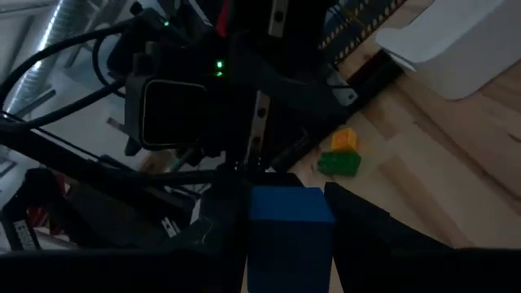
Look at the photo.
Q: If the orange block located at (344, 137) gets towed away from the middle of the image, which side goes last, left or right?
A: left
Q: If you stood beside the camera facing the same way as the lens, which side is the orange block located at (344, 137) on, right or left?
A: right
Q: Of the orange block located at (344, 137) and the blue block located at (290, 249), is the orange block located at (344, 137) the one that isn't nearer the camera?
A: yes
